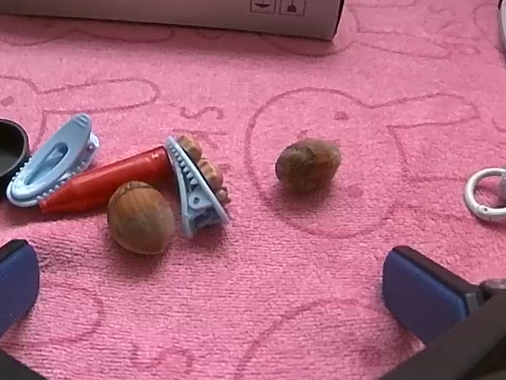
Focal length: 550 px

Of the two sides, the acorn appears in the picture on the left.
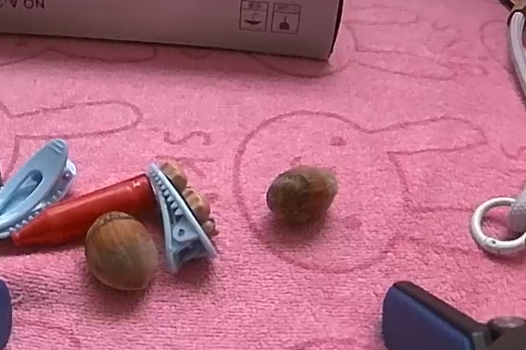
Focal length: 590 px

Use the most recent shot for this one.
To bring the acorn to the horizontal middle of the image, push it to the right.
